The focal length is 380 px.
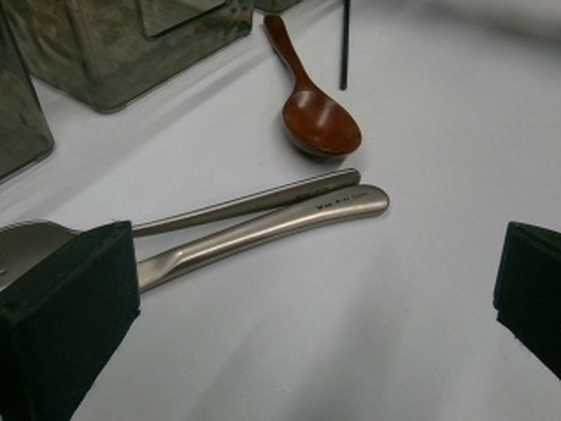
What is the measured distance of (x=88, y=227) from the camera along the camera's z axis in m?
0.165

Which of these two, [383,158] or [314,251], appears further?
[383,158]

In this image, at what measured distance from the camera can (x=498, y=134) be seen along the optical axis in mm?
247

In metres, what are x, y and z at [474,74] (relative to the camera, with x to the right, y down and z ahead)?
(0.154, -0.108, 0.299)

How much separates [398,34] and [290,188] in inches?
9.04

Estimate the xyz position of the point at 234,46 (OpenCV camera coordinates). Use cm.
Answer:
(-3.5, -12.3, 28.4)

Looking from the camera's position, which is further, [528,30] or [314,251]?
[528,30]

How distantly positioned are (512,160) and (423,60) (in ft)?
0.393

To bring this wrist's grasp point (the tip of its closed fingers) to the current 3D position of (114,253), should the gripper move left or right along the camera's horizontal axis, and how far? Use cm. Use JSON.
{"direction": "left", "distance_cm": 4.5}

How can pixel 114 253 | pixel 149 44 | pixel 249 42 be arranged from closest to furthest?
pixel 114 253 → pixel 149 44 → pixel 249 42

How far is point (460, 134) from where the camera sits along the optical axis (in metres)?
0.242

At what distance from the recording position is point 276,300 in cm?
15.1

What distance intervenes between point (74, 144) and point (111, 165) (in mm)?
26

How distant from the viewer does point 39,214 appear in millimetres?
166

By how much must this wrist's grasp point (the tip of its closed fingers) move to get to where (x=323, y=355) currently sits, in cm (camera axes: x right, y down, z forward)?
(0.5, 4.7, 2.7)

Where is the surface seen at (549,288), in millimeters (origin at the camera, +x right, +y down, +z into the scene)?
(51, 15, 71)

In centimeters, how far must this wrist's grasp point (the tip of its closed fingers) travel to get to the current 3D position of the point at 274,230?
5.9

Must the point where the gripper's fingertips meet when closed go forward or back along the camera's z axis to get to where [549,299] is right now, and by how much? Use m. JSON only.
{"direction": "back", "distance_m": 0.041}

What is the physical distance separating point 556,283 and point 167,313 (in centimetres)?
12.2

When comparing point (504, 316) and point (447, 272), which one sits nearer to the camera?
point (504, 316)

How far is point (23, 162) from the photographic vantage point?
18.0cm

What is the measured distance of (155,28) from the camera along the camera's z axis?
21.3cm

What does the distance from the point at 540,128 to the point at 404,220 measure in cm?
14.8

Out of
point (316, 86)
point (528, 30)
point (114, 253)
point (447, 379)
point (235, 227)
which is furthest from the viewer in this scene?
point (528, 30)

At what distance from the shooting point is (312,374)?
0.440ft

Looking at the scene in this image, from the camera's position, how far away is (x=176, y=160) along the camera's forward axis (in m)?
0.198
